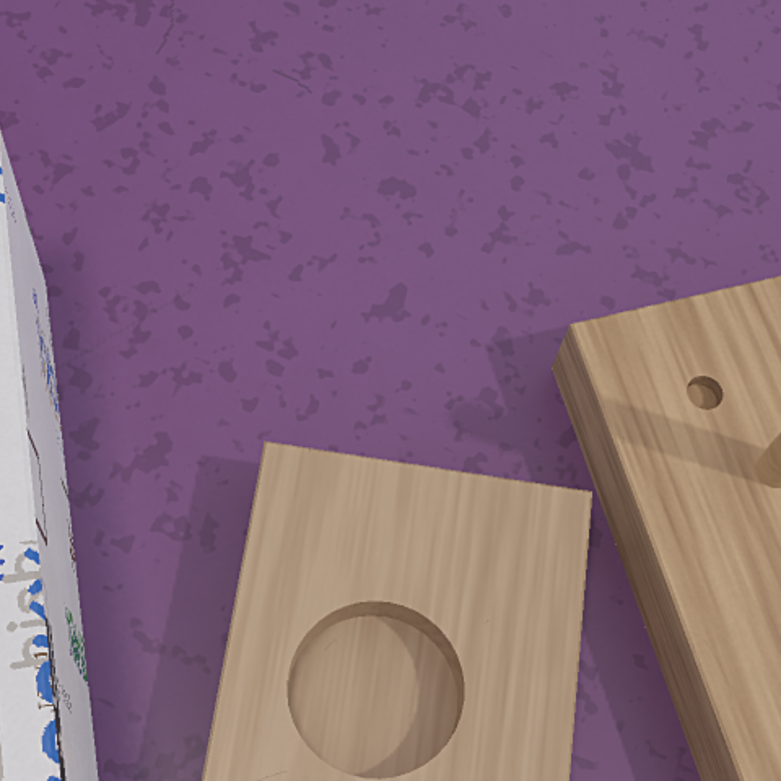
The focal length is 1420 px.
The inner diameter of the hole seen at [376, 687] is 2.9 centimetres.
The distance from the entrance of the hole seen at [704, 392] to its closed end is 0.4 centimetres.
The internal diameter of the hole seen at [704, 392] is 0.7 centimetres.
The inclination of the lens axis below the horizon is 66°.
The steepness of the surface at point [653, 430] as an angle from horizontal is 0°.
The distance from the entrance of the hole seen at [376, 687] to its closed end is 1.0 centimetres.
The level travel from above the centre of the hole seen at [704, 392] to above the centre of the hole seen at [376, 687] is 8.1 centimetres.
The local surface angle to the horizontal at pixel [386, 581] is 0°.
